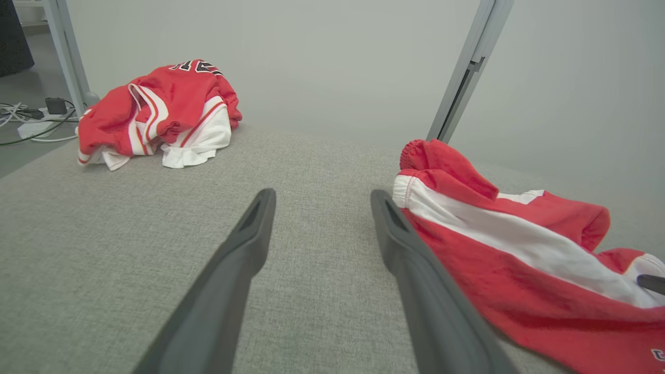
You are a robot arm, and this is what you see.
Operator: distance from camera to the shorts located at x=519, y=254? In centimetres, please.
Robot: 14.8 centimeters
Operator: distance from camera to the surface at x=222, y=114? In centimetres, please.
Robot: 32.7 centimeters
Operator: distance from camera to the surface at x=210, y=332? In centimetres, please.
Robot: 5.5 centimeters
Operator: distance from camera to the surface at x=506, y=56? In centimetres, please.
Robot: 57.5 centimeters
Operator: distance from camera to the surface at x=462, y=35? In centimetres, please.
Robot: 56.2 centimeters
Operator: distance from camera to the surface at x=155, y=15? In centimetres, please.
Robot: 57.7 centimeters
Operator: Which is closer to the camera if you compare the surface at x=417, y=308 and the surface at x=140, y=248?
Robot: the surface at x=417, y=308
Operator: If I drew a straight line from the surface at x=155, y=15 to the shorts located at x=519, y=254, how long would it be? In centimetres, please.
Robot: 80.5 centimeters
